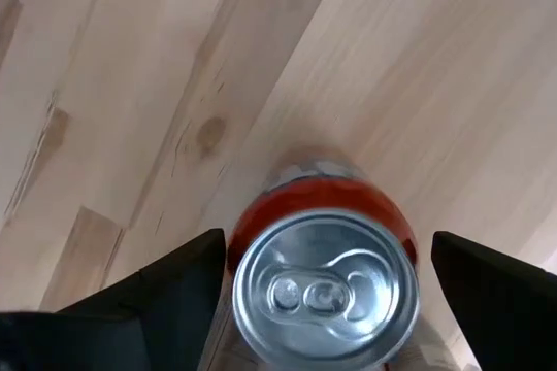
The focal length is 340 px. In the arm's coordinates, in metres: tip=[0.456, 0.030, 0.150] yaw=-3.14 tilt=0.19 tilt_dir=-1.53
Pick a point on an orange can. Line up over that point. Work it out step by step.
Orange can: at (324, 289)
Going straight down, the gripper lands at: (337, 242)
Offset right in the picture ~ -0.004 m
Offset up in the picture ~ -0.009 m
Picture right, in the arm's axes = (cos(yaw), sin(yaw)) = (cos(-3.14), sin(-3.14)) = (-1.000, -0.002)
Picture up, in the arm's axes = (-sin(yaw), cos(yaw)) = (0.002, -1.000)
Move = offset right * picture right + offset up * picture up = -0.004 * (-1.000, -0.002) + (-0.009) * (0.002, -1.000) = (0.004, 0.009) m
New position = tip + move = (0.456, 0.030) + (0.004, 0.009) = (0.460, 0.039) m
Distance to move = sqrt(0.004**2 + 0.009**2) = 0.010 m
Already lined up (within 0.02 m)? 0.010 < 0.02, so yes
